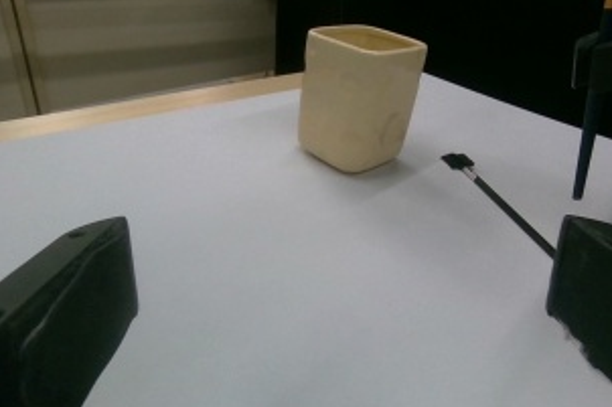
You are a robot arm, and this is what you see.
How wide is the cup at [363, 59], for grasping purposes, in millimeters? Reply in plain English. Edge to edge, the cup at [363, 59] spans 96 millimeters.
